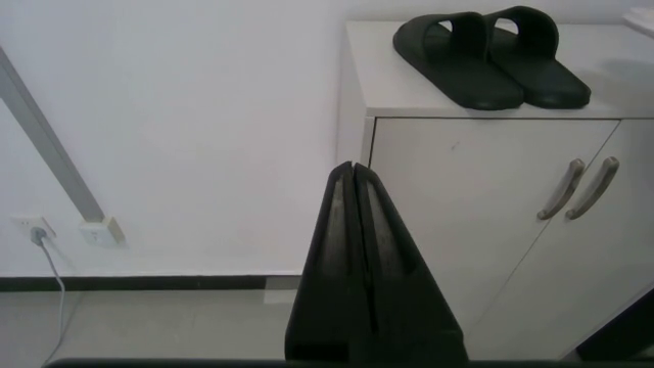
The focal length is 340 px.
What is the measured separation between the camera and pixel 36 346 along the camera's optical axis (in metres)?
0.786

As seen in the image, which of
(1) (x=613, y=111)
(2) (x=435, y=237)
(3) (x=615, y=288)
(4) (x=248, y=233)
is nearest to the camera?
(1) (x=613, y=111)

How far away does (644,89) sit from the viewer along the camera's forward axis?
12.39 inches

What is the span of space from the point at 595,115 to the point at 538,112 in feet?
0.180

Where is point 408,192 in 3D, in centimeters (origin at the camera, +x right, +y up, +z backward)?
(8.5, -0.4, -33.5)

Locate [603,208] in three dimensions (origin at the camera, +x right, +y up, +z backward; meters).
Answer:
(0.318, -0.023, -0.372)

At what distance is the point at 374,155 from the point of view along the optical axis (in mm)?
300

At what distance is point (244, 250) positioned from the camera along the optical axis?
2.629 ft

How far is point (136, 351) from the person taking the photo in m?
0.769

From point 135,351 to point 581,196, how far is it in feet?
2.986

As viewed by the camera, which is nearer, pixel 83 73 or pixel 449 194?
pixel 449 194

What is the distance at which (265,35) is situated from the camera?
1.608 feet

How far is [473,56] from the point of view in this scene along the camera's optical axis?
330mm

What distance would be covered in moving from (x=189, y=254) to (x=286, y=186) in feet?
1.076

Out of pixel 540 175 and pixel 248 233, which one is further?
pixel 248 233

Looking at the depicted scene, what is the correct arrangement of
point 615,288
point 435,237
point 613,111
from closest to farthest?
point 613,111 < point 435,237 < point 615,288

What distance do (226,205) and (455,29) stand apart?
21.12 inches

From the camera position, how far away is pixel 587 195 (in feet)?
1.153

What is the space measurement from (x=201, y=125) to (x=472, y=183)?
0.450 meters

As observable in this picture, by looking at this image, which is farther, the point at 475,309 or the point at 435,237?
the point at 475,309

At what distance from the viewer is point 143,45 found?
0.490 m

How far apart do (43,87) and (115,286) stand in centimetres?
55.1

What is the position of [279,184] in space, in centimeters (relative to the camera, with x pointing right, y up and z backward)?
(-9.0, 0.7, -66.5)
